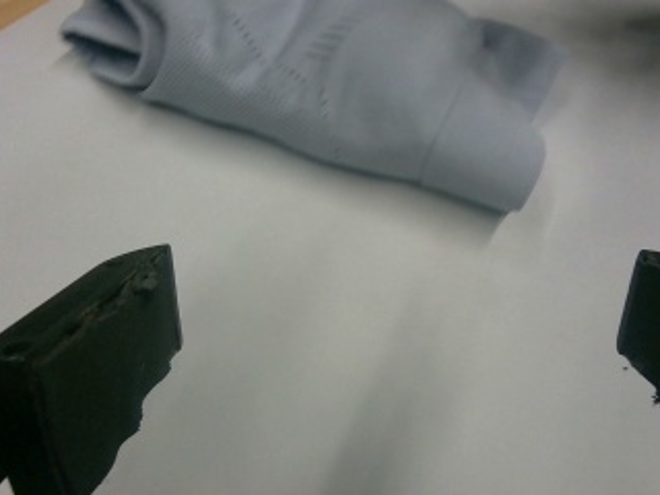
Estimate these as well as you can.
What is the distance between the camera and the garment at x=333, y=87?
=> Around 25.0 centimeters.
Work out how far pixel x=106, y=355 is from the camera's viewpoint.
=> Around 6.9 centimeters.
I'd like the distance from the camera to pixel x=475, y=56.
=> Around 26.5 centimeters.
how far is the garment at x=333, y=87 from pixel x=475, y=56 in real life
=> Around 9.1 centimeters.
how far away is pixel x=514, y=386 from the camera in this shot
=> Around 20.1 centimeters.
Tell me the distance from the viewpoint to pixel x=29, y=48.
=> Around 33.9 centimeters.
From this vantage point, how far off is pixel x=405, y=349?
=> Around 20.7 centimeters.
